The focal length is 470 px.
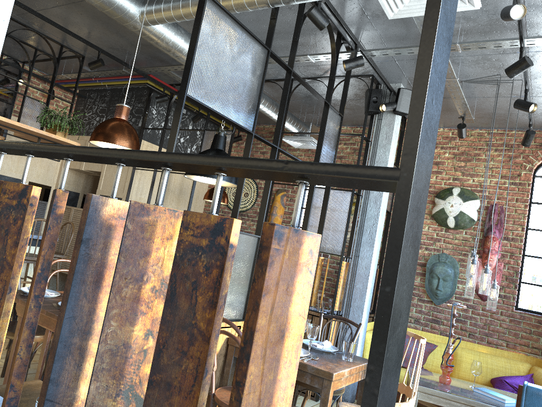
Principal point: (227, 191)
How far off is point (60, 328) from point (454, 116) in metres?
5.95

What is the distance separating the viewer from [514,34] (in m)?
3.59

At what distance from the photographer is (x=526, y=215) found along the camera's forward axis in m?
5.38

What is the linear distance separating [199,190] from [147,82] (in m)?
2.23

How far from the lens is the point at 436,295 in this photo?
5.64 m

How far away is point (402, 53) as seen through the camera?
3.96 metres

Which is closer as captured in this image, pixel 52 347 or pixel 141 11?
pixel 52 347

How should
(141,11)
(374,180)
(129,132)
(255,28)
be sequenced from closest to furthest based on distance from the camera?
1. (374,180)
2. (129,132)
3. (141,11)
4. (255,28)

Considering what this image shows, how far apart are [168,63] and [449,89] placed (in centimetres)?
317

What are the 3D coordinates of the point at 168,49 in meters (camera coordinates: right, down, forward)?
(-0.52, -1.26, 4.14)

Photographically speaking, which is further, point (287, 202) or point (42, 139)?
point (287, 202)

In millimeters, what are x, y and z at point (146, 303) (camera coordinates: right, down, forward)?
(-81, 115, 478)

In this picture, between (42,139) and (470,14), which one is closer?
(470,14)

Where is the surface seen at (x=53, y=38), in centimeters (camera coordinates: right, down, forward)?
(-211, -185, 566)

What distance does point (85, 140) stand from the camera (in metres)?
7.35

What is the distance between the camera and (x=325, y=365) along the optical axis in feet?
9.32

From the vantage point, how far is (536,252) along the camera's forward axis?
533 cm

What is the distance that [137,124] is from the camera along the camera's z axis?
6754 mm

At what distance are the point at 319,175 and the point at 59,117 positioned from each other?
576 cm

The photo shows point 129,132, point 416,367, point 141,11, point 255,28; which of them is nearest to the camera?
point 129,132

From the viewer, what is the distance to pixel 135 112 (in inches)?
269

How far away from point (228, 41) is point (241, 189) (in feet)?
3.08

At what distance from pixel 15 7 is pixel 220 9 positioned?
10.6 feet
